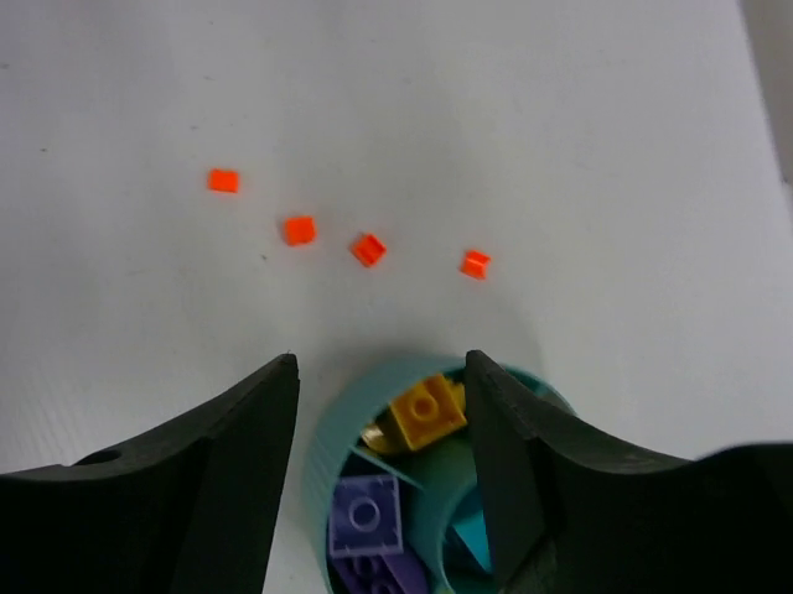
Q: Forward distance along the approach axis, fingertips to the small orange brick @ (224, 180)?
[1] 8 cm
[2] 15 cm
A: 2
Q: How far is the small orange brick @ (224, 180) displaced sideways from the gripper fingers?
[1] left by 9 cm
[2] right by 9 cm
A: 1
